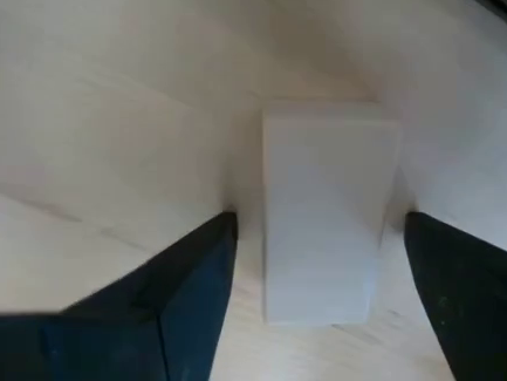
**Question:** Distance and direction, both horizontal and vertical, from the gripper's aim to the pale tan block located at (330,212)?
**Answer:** Right: 0.1 cm / up: 1.1 cm.

